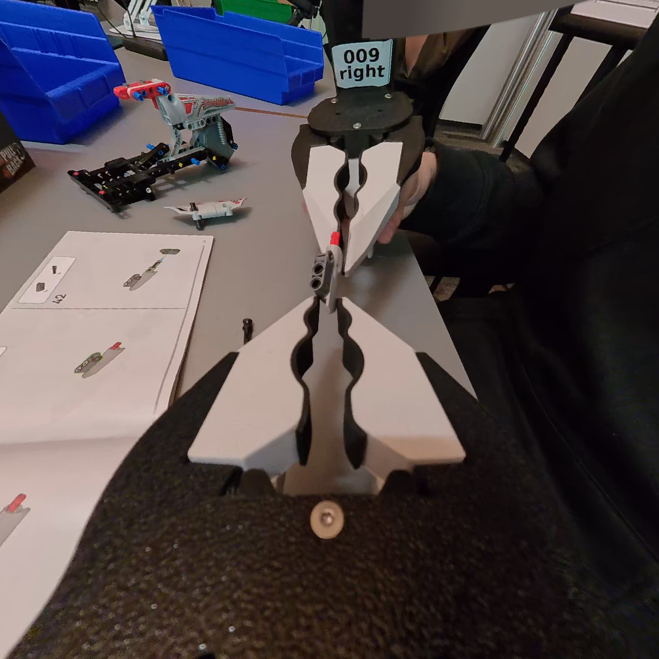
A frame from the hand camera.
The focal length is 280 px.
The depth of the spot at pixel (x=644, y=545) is 6 inches.
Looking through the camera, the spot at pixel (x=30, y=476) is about 5 inches away.
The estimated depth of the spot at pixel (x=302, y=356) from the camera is 4 inches.
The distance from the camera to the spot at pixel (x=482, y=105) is 119 inches.
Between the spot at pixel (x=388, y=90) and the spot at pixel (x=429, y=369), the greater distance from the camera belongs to the spot at pixel (x=388, y=90).
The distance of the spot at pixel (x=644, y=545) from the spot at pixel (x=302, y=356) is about 8 inches.
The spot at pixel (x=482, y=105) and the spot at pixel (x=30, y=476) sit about 167 inches from each other.
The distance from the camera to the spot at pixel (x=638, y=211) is 7 inches.
